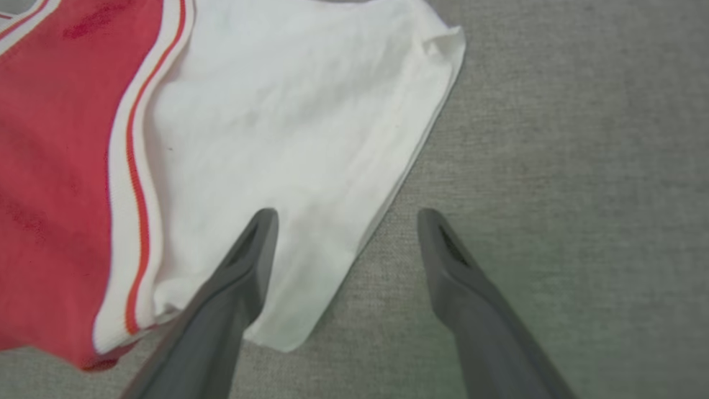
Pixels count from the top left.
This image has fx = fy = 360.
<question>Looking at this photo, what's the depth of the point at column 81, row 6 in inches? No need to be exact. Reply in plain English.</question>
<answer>Roughly 6 inches from the viewpoint.</answer>
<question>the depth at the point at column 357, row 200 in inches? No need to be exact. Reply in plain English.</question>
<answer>It's about 5 inches away.</answer>
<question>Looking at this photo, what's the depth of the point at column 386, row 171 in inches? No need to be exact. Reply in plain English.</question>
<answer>That's 5 inches.</answer>
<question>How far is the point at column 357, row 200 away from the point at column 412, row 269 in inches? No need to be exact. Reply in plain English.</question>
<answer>About 1 inch apart.</answer>
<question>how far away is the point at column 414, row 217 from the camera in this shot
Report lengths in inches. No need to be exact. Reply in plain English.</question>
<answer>The camera is 5 inches from the point at column 414, row 217.</answer>
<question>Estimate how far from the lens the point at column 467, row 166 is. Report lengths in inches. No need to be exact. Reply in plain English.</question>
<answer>That's 5 inches.</answer>
